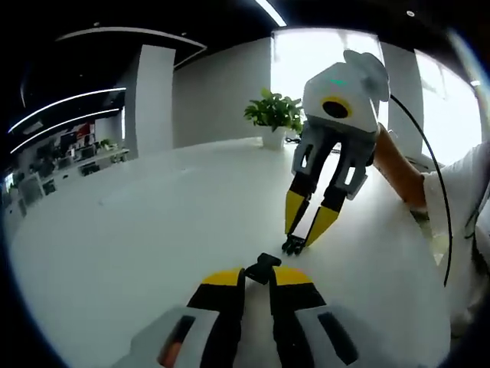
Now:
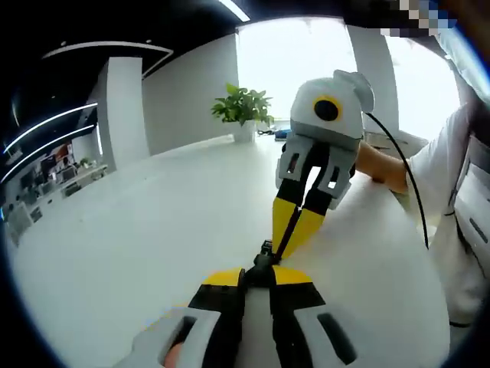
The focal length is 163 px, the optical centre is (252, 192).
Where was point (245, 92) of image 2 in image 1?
[279, 98]
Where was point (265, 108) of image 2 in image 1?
[297, 117]
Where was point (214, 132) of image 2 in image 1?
[244, 133]
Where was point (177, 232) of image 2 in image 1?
[210, 231]
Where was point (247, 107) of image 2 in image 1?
[280, 113]
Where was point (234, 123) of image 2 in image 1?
[266, 127]
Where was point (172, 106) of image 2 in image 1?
[202, 102]
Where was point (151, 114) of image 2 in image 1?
[180, 107]
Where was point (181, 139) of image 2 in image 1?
[207, 136]
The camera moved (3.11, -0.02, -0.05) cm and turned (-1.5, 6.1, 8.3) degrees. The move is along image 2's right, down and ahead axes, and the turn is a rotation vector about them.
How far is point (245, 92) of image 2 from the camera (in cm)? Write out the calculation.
Match in image 1: (279, 98)
Lens distortion: too large to triangulate
Depth: about 84.0 cm
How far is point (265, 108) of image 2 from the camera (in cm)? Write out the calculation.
Match in image 1: (297, 117)
Lens distortion: too large to triangulate
Depth: about 85.4 cm
